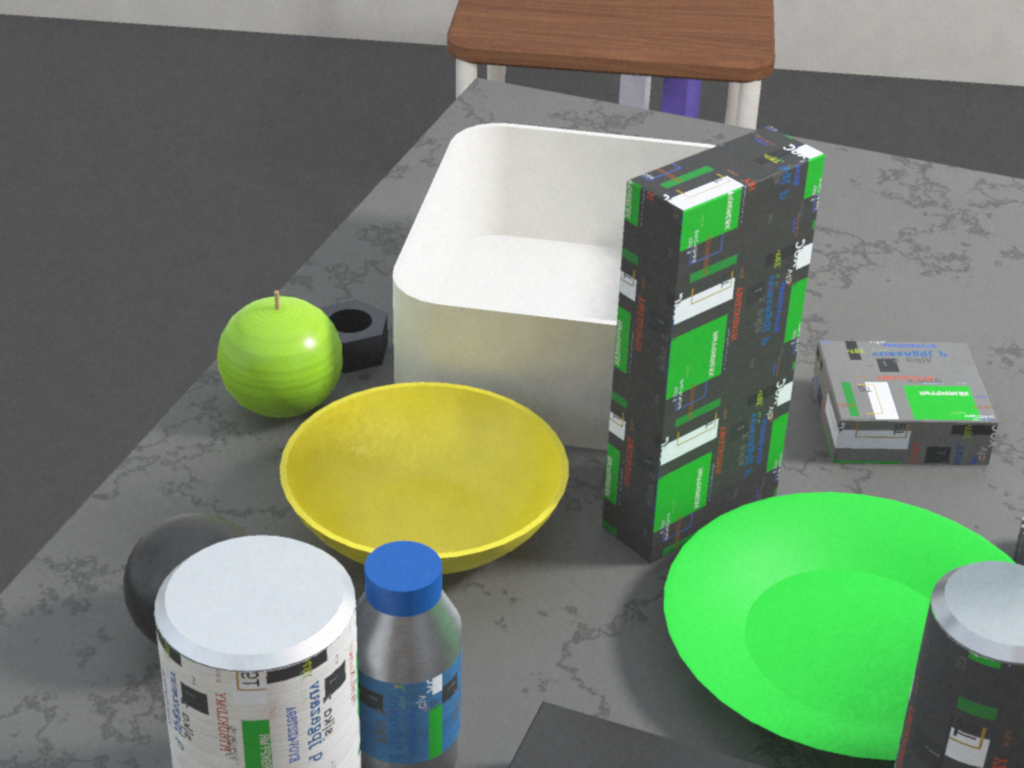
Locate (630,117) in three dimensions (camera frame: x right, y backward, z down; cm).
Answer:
(8.3, -123.3, -18.6)

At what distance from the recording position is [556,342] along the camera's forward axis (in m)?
0.884

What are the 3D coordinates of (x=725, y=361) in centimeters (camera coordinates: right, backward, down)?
(9.7, -80.4, -1.0)

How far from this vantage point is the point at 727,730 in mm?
756

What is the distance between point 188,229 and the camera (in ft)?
9.298

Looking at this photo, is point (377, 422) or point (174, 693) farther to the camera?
point (377, 422)

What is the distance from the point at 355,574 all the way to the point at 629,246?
0.204 m

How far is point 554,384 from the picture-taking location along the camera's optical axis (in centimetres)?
89.9

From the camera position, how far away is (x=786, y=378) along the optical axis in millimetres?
844

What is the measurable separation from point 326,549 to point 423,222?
0.673 ft

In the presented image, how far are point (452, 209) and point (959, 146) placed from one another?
2283 millimetres

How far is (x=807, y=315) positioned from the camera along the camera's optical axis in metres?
1.029

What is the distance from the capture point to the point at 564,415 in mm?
909

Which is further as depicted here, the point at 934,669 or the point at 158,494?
the point at 158,494

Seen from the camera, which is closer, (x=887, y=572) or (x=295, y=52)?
(x=887, y=572)

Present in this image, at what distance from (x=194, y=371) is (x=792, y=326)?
5.839ft

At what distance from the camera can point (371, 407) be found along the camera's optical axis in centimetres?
89.2

